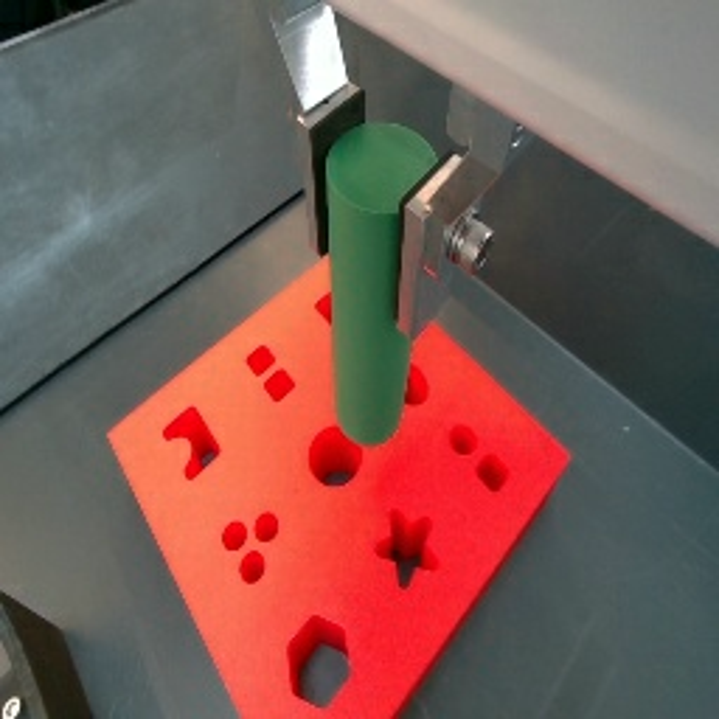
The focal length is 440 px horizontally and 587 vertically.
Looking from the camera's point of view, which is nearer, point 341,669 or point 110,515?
point 341,669

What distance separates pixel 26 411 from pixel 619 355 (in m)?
0.504

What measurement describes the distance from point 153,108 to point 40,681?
1.257ft

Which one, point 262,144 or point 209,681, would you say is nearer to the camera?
point 209,681

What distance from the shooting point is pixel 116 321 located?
1.362 feet

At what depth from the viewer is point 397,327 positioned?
143mm

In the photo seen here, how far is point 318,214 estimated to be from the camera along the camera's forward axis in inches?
5.39

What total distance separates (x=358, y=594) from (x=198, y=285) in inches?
11.69

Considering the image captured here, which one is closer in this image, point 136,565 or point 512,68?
point 512,68

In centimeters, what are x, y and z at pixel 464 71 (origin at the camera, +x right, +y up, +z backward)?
(2.0, 3.8, -7.7)

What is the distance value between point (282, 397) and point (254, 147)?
0.253m

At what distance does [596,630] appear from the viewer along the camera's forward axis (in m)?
0.283

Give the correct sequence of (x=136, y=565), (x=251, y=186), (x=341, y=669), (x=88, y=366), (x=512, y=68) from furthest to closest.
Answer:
(x=251, y=186)
(x=88, y=366)
(x=136, y=565)
(x=341, y=669)
(x=512, y=68)

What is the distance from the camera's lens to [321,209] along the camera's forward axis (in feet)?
0.447

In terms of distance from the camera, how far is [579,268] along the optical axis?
1.177 feet

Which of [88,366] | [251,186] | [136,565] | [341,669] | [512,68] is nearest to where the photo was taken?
[512,68]

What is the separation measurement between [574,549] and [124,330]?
16.13 inches

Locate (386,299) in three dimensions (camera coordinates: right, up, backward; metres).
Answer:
(0.011, 0.014, -0.134)

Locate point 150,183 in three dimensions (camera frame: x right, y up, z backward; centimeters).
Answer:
(-20.1, 13.1, -43.5)

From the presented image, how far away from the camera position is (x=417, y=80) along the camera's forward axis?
1.440 ft

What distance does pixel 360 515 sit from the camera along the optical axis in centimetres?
27.4

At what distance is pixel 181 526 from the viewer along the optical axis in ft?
0.894

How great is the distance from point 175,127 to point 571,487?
44.5 cm
